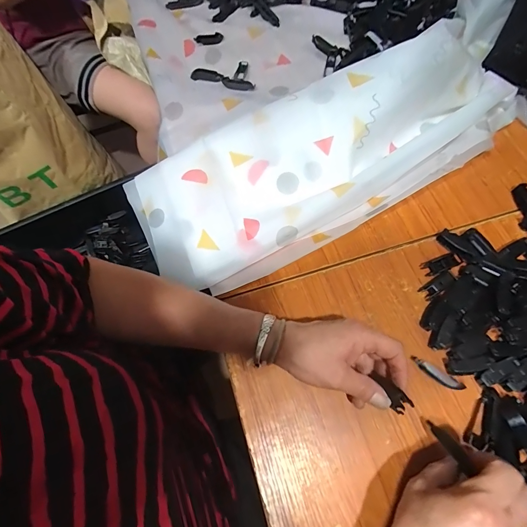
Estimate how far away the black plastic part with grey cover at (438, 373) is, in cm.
36.0
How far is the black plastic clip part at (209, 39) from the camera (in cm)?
58.8
